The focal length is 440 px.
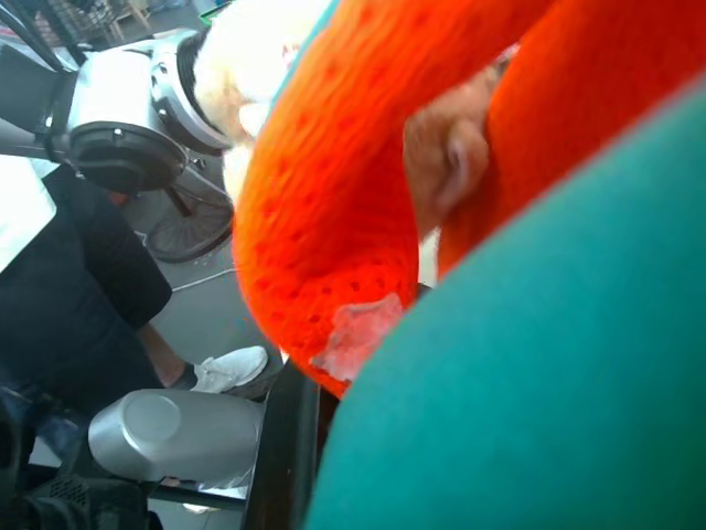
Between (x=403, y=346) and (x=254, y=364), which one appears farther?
(x=254, y=364)

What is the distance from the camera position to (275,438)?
6.7cm

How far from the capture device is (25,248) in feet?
1.813

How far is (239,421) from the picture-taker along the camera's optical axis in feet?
1.462

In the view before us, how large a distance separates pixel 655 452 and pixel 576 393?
0.010 meters

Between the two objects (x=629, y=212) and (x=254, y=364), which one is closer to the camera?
(x=629, y=212)

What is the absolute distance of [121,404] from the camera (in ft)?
1.285

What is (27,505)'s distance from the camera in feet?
0.909

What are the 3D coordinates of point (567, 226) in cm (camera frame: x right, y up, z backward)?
(2.8, 0.5, -5.6)

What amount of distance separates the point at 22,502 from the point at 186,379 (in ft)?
2.372

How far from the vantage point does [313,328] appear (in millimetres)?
64

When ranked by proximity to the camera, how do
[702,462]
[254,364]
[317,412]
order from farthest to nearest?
[254,364] > [317,412] > [702,462]

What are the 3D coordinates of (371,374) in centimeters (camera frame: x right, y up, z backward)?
(0.3, -1.6, -6.2)

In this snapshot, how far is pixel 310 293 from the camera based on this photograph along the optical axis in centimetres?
6.6

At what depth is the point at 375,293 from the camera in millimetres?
65

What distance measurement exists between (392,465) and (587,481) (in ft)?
0.075

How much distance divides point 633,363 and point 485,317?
17 millimetres

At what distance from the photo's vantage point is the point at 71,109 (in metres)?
0.237

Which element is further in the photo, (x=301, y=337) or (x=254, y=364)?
(x=254, y=364)

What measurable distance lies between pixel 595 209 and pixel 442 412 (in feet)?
0.105

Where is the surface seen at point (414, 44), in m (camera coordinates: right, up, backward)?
(0.010, 0.031, -0.061)

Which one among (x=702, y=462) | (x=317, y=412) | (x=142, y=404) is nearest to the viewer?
(x=702, y=462)

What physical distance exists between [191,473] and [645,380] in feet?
1.415
